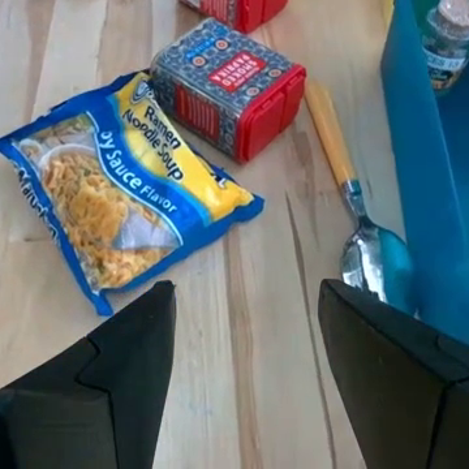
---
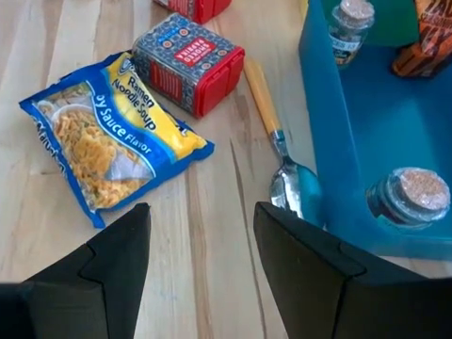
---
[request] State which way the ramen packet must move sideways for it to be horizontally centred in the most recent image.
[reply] right
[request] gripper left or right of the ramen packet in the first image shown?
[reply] right
